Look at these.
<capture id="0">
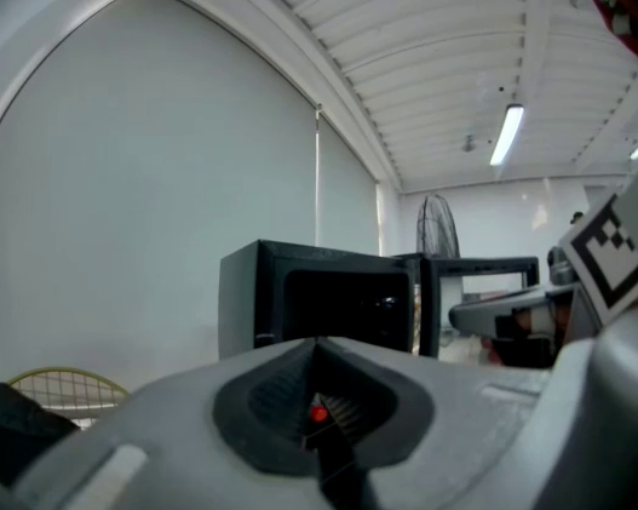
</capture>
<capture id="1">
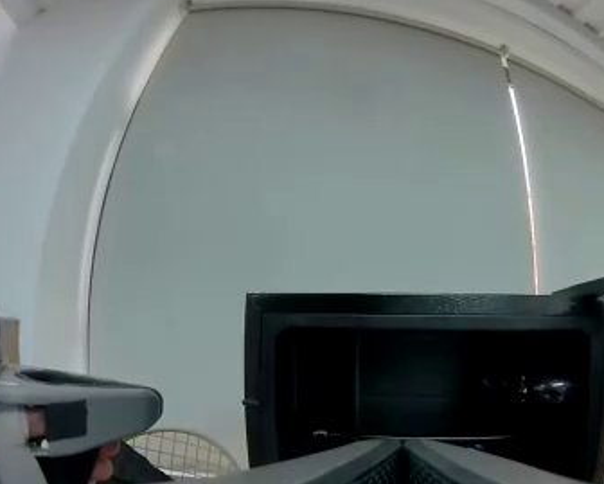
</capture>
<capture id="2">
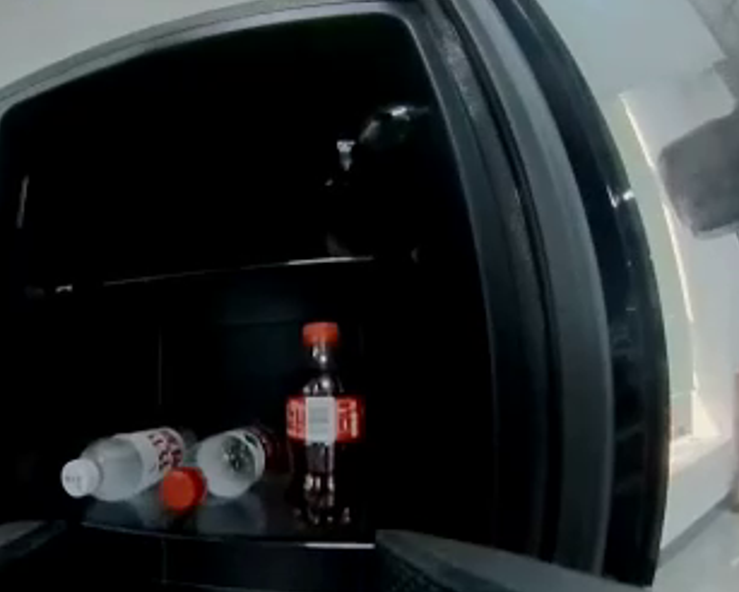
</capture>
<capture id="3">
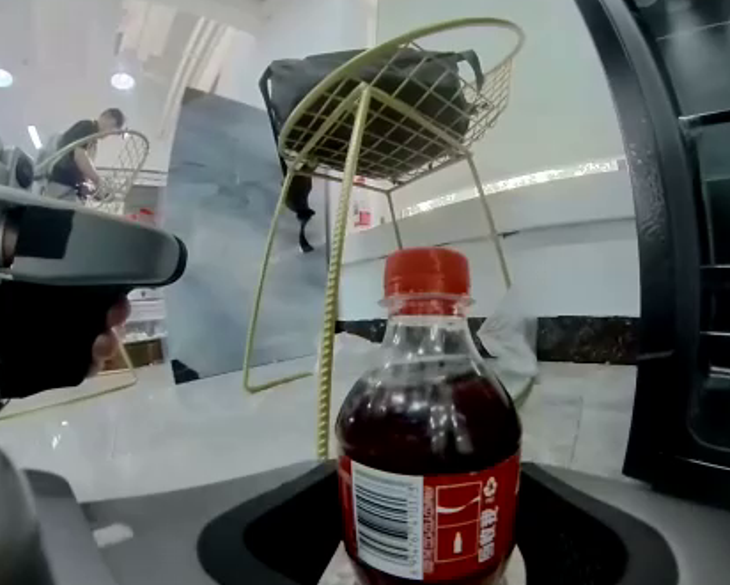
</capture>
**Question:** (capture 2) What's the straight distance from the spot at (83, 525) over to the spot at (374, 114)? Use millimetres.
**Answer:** In the real scene, the spot at (83, 525) and the spot at (374, 114) are separated by 389 mm, point to point.

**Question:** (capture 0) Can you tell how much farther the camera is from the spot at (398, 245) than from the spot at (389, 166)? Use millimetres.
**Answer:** Subtracting the depth of the spot at (389, 166) from that of the spot at (398, 245) gives 573 mm.

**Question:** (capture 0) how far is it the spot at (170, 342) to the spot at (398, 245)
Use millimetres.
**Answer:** In the real scene, the spot at (170, 342) and the spot at (398, 245) are separated by 3409 mm, point to point.

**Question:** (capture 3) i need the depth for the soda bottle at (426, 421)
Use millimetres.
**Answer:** From where the picture was taken, the soda bottle at (426, 421) is about 72 mm away.

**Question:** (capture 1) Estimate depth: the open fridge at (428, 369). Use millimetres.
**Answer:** The range from the camera to the open fridge at (428, 369) is 453 mm.

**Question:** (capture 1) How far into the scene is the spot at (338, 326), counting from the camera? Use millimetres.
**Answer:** In camera coordinates, the spot at (338, 326) has a depth of 251 mm.

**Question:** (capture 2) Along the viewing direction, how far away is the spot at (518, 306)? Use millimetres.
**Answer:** The spot at (518, 306) lies at roughly 183 mm from the camera.

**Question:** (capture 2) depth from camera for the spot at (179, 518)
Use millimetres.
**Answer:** The camera sees the spot at (179, 518) at a depth of 223 mm.

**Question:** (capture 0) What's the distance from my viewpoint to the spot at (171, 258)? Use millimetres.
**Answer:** Along the camera's viewing axis, the spot at (171, 258) is 583 mm out.

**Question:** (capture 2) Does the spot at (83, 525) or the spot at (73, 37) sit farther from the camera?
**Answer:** Of the spot at (83, 525) and the spot at (73, 37), the more distant from the viewpoint is the spot at (73, 37).

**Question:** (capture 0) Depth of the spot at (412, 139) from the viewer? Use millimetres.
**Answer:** Along the camera's viewing axis, the spot at (412, 139) is 2236 mm out.

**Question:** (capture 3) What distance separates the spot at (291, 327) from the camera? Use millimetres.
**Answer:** Relative to the camera, the spot at (291, 327) sits at a depth of 868 mm.

